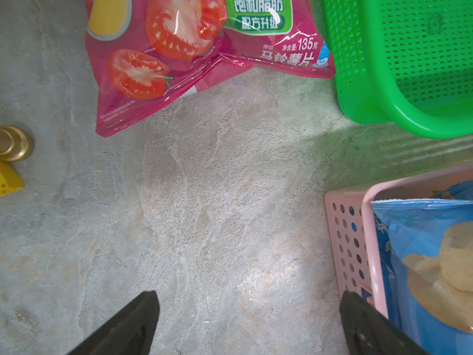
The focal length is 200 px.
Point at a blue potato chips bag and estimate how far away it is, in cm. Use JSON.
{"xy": [418, 221], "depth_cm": 14.7}
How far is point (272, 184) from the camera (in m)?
0.228
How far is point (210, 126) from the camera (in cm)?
21.5
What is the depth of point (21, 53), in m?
0.185
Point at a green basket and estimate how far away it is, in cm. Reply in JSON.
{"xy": [438, 64], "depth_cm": 26.3}
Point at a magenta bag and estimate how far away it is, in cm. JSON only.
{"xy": [164, 48], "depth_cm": 13.3}
